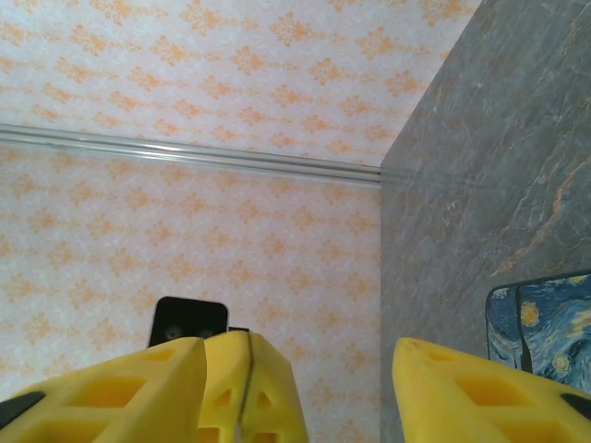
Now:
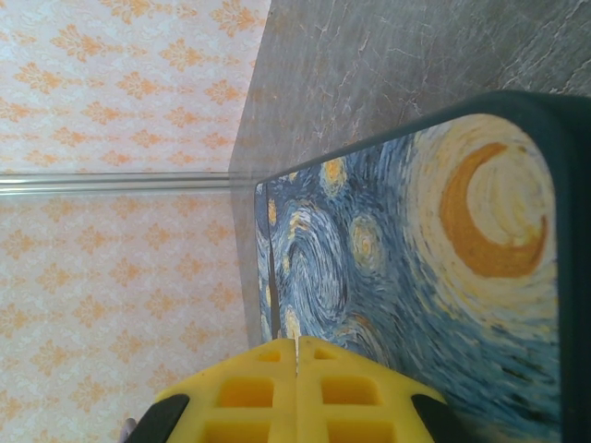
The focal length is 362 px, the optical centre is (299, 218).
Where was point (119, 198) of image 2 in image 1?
[275, 178]
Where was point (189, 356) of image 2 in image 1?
[318, 336]
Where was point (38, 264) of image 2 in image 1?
[204, 225]
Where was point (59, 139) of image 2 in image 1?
[242, 118]
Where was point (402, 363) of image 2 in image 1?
moved
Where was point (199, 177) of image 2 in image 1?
[349, 168]
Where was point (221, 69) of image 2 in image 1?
[409, 59]
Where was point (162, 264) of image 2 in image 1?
[305, 244]
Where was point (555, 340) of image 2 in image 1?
out of view
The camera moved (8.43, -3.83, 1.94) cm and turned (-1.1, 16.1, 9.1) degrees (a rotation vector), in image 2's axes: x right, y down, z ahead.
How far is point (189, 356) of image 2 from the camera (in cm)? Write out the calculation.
Match in image 1: (318, 336)
Lens distortion: small
Without the rotation = (318, 336) rotated by (1.1, -16.1, -9.1) degrees = (234, 334)
Disparity in x = 234 - 189 = 45 px
Pixels from centre = 234 - 299 = -65 px
Depth = (focal length × move right - pixels from centre × move ahead) / disparity = (362 × 8.43 - (-65) × 1.94) / 45 = (3051.66 - (-126.1)) / 45 = 3177.76 / 45 = 70.6 cm
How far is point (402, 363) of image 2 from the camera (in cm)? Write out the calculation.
Match in image 1: it moved, so can't triangulate
Estimated depth ≈ 8.3 cm
